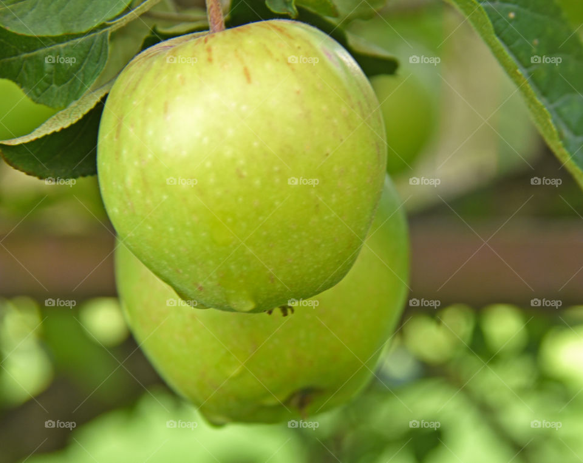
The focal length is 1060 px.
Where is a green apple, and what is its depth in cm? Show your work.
Position in the image: (273, 340)
Edge pixels: (152, 362), (402, 306)
Apparent span = sqrt((402 - 152)**2 + (362 - 306)**2) = 256 px
Actual span ~ 6.6 cm
Depth = focal length * actual span / apparent span = 1060 * 6.6 / 256 = 27.3 cm
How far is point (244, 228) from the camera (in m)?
0.219
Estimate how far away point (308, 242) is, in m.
0.224
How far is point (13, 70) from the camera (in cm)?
23.4
